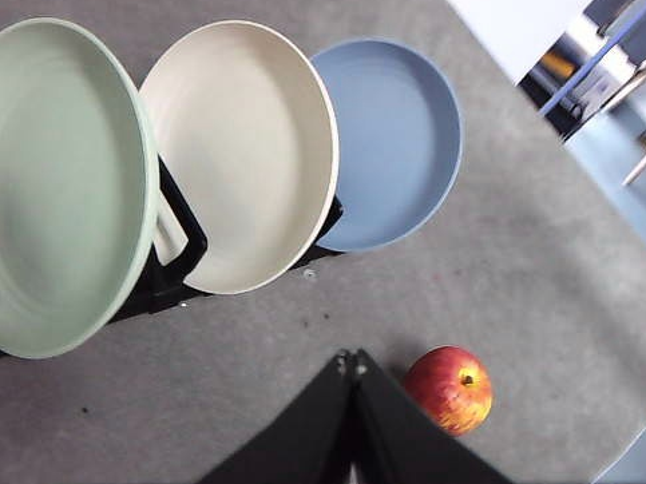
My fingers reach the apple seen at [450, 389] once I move 80 millimetres to the right, 208 millimetres down and 305 millimetres forward.
